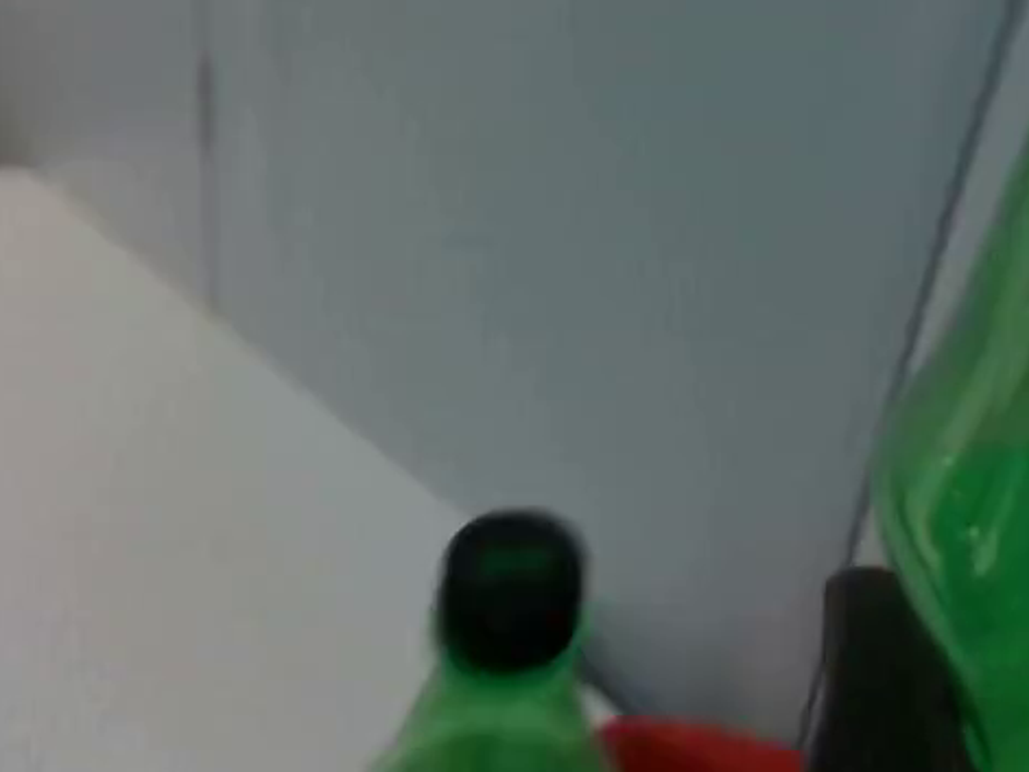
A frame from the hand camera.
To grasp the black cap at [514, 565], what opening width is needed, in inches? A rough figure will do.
I'd say 1 in.
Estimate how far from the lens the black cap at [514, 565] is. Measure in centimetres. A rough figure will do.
26 cm.
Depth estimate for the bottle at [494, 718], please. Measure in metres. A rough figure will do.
Roughly 0.27 m.
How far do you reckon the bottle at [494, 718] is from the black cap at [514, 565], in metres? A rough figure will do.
It comes to 0.03 m.
